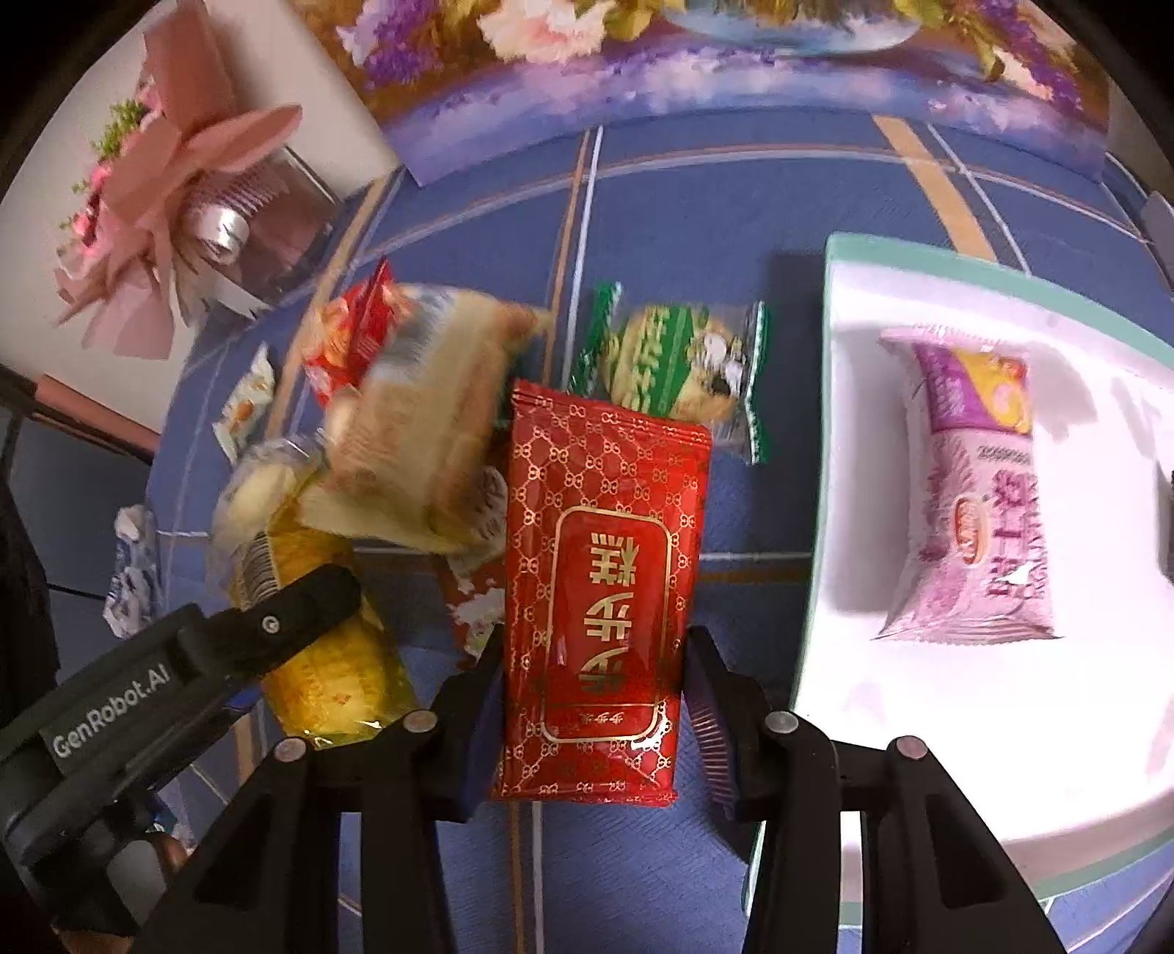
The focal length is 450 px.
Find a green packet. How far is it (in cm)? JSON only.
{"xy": [682, 362], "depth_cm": 14.4}
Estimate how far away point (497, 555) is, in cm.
14.7
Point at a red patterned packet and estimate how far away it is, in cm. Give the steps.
Pixel: (605, 511)
Edge pixels: (508, 589), (689, 600)
Apparent span = √((689 − 508)² + (600 − 589)²) = 181 px
True span ≈ 4.7 cm
Distance from the camera = focal length × true span ÷ apparent span = 450 × 4.7 ÷ 181 = 11.7 cm
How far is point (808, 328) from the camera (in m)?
0.153
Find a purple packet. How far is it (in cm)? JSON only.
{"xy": [976, 568], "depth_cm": 8.8}
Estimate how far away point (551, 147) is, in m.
0.239
